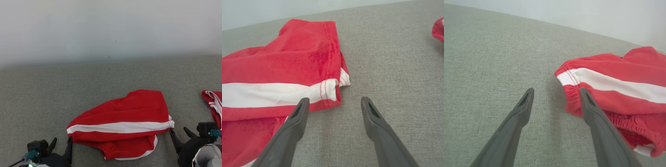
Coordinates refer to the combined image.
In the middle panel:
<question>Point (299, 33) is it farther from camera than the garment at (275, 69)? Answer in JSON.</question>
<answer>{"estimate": true}</answer>
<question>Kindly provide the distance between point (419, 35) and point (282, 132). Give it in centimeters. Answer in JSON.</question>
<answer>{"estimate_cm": 26.1}</answer>
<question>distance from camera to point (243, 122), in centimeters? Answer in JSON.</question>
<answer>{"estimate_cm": 17.2}</answer>
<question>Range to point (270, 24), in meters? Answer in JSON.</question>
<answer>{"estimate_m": 0.382}</answer>
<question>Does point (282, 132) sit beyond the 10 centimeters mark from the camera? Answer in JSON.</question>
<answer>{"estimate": false}</answer>
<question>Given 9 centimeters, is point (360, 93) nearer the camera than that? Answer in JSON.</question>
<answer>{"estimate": false}</answer>
